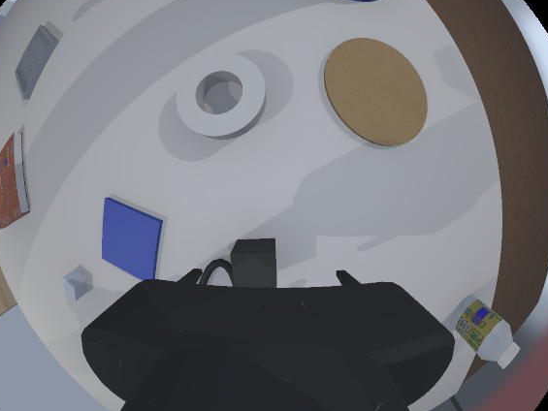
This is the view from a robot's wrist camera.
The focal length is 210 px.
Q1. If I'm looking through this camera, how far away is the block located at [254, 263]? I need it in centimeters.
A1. 12.8 centimeters or so.

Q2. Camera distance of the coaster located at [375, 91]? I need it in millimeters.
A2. The camera is 131 millimeters from the coaster located at [375, 91].

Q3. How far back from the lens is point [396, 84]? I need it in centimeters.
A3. 12.9 centimeters.

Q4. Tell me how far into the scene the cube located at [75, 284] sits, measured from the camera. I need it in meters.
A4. It's roughly 0.147 meters from the lens.

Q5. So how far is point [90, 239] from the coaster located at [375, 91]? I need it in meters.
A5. Estimated: 0.299 meters.

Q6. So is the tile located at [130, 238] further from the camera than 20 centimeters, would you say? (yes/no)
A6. No

